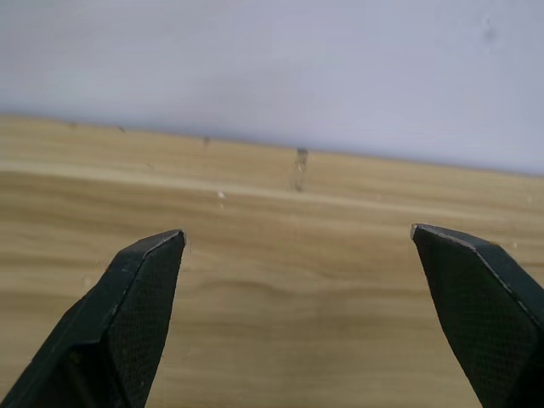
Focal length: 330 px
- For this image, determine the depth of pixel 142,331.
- 0.069 metres.
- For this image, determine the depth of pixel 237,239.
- 0.165 metres.
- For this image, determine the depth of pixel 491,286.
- 0.068 metres.
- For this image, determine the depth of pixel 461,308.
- 0.077 metres.
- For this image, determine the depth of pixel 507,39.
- 0.206 metres.
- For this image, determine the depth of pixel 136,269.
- 0.068 metres.
